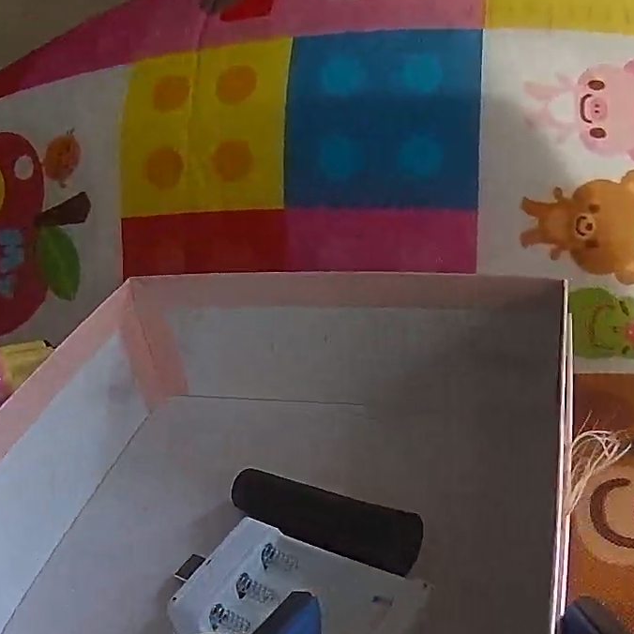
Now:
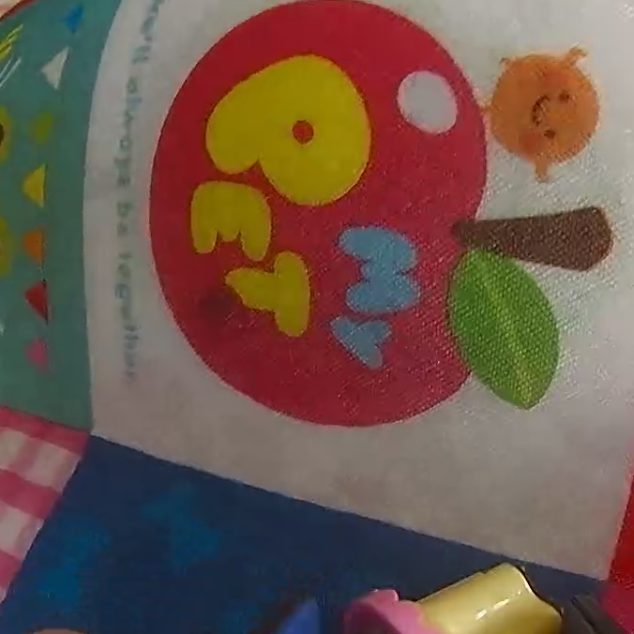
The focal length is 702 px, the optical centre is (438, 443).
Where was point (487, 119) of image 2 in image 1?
[43, 168]
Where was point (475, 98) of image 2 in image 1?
[39, 160]
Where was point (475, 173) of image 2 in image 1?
[40, 192]
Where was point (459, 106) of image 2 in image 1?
[34, 166]
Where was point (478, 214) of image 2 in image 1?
[42, 210]
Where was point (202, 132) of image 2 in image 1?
out of view
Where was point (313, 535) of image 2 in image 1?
out of view
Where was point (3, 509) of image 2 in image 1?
out of view
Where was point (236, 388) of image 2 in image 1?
out of view
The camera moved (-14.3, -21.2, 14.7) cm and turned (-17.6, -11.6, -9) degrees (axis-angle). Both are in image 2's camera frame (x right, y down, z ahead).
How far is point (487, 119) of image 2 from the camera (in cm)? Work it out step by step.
Same point in image 1: (43, 168)
Lens distortion: too large to triangulate
Depth ≈ 16.5 cm
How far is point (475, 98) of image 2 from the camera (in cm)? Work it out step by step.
Same point in image 1: (39, 160)
Lens distortion: too large to triangulate
Depth ≈ 16.4 cm
